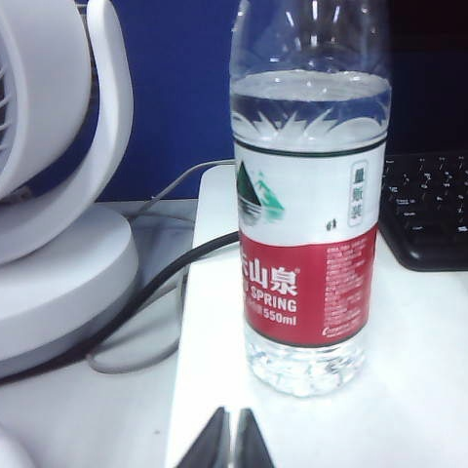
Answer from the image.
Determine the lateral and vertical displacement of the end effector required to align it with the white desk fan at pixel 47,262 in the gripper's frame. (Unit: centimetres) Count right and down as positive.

-16, 10

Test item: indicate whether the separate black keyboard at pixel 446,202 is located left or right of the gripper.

right

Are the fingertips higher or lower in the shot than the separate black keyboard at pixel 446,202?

lower

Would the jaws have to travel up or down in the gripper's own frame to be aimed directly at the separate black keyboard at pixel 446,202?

down

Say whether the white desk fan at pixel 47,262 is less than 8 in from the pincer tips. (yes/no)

no

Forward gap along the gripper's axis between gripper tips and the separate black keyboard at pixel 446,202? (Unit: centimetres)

26

